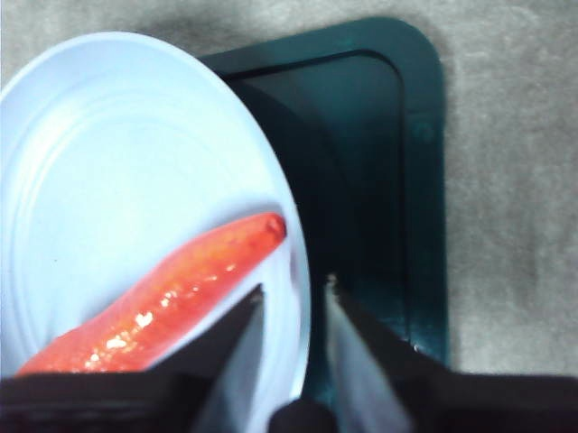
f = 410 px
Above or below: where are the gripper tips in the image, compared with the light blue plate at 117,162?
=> below
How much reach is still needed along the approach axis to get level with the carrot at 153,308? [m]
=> 0.019 m
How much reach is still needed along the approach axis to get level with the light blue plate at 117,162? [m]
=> 0.077 m
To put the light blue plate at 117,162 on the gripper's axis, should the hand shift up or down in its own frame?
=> up
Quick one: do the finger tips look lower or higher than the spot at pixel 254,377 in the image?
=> higher
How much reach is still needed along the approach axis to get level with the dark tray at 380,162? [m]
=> 0.034 m
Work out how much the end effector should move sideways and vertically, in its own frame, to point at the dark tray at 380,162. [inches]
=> right: 1.1 in, up: 1.5 in
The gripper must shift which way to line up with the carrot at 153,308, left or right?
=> left
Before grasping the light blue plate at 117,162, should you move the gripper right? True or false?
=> false
